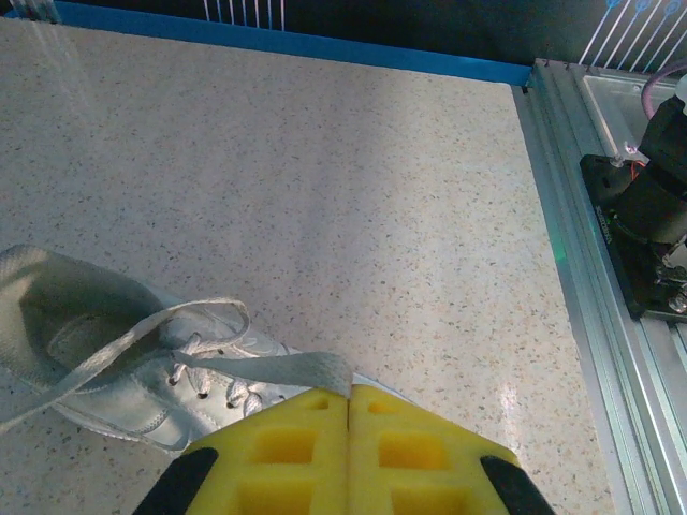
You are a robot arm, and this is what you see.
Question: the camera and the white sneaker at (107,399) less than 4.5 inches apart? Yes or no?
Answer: no

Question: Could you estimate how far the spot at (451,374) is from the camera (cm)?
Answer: 30.1 centimetres

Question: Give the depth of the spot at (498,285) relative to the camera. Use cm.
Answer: 35.2 centimetres

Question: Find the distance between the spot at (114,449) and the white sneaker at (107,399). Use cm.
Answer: 9.2 centimetres

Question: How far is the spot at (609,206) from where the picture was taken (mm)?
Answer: 405 millimetres

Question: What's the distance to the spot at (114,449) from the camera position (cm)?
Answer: 25.4 centimetres

